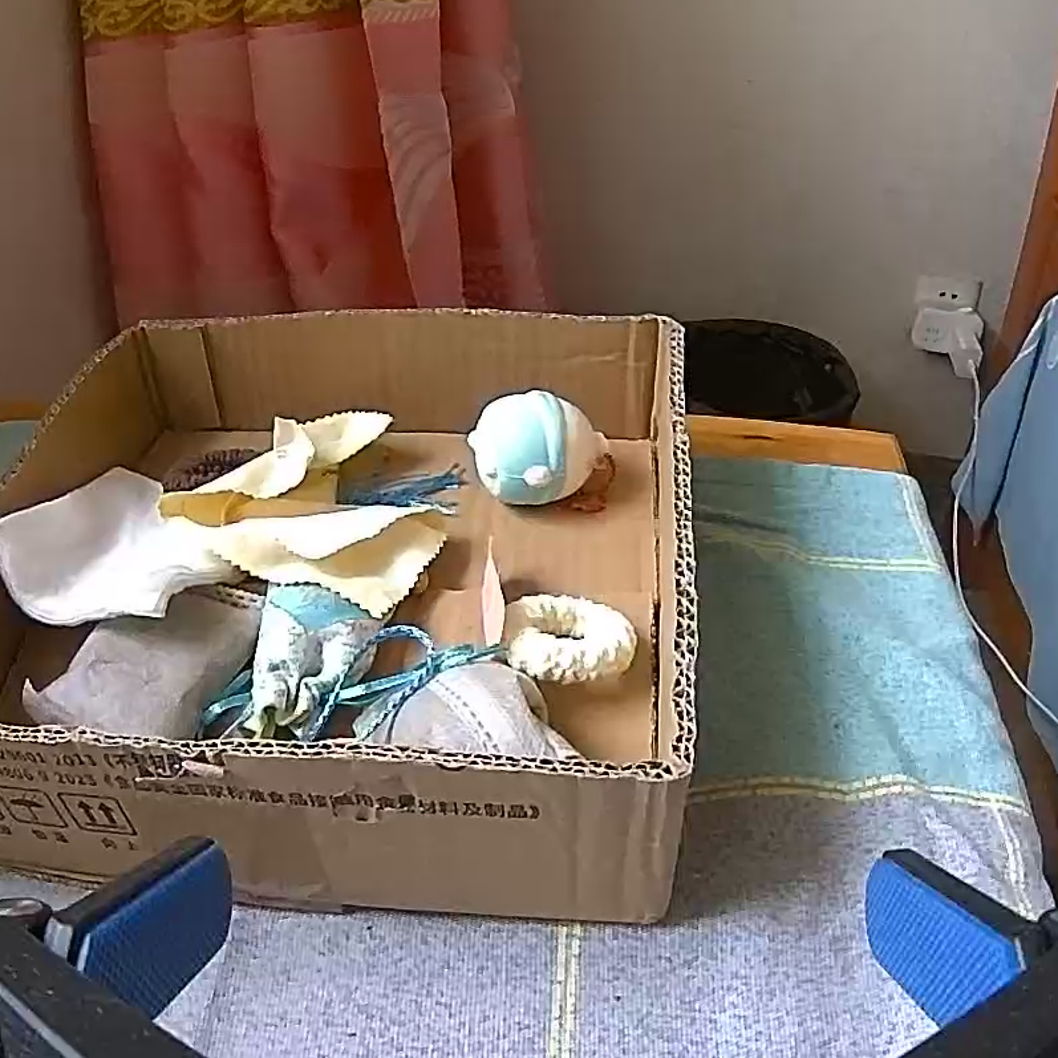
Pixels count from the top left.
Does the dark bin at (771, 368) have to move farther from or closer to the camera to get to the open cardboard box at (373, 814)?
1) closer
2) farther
1
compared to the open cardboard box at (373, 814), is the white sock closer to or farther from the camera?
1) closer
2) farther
2
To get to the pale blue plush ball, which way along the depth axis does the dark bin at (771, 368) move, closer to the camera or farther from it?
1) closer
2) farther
1
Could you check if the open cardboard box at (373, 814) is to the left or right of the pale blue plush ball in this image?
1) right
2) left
2
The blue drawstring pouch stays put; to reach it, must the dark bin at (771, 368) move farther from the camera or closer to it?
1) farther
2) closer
2
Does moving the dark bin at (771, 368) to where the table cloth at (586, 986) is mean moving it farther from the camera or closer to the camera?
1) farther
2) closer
2
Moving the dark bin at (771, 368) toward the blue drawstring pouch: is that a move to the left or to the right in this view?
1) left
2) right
1
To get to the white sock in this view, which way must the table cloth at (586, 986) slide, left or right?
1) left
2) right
1
